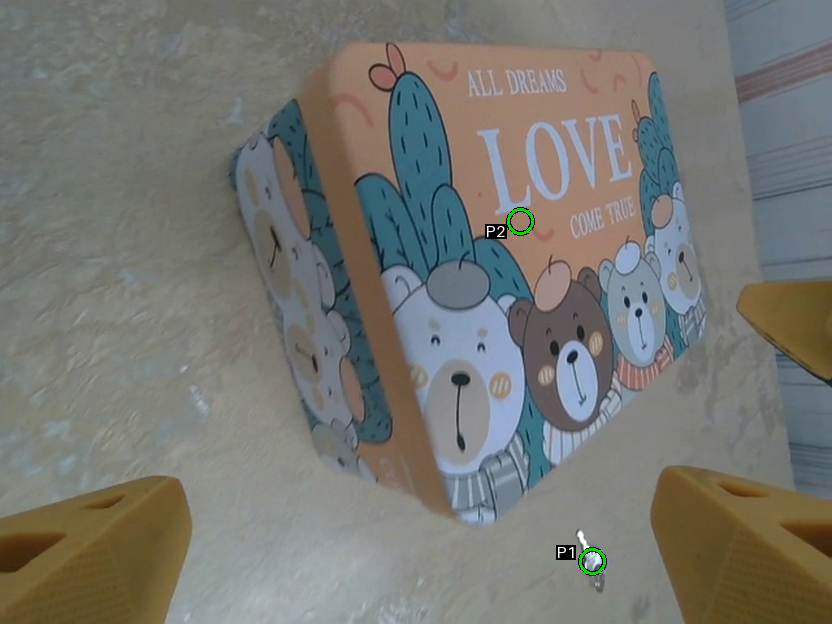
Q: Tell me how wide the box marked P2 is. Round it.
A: I'd estimate 13 centimeters.
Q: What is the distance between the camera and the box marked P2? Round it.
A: The depth is 16 centimeters.
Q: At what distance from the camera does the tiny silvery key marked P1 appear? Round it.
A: The camera is 29 centimeters from the tiny silvery key marked P1.
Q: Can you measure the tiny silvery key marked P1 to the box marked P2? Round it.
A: 23 centimeters or so.
